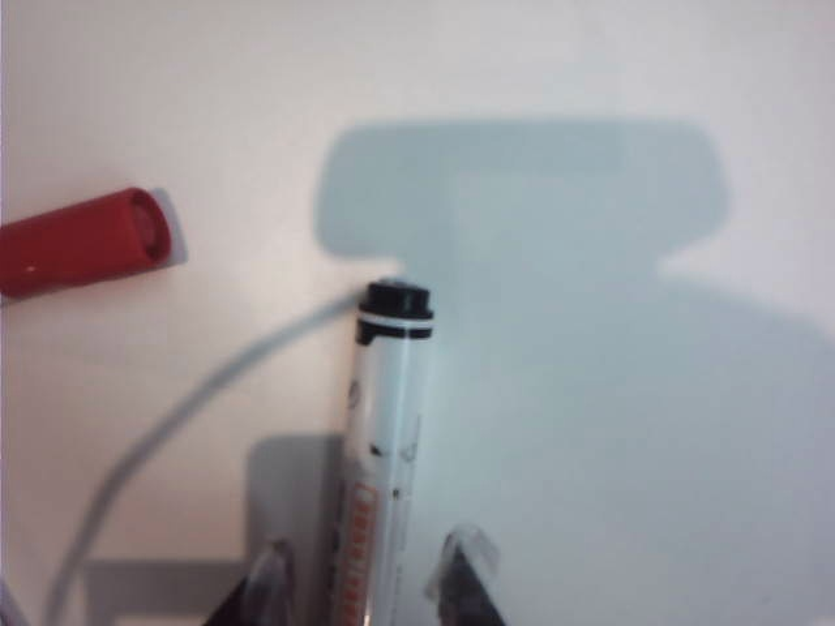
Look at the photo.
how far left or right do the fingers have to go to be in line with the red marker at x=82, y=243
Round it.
Probably 6 centimetres to the left.
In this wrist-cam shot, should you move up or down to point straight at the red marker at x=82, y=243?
The gripper should go up.
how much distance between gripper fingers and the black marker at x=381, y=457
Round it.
It's 2 centimetres.
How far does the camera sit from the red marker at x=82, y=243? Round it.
I'd estimate 11 centimetres.
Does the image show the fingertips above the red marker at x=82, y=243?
No.
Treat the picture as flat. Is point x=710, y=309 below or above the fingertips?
Point x=710, y=309 appears above the fingertips in the picture.
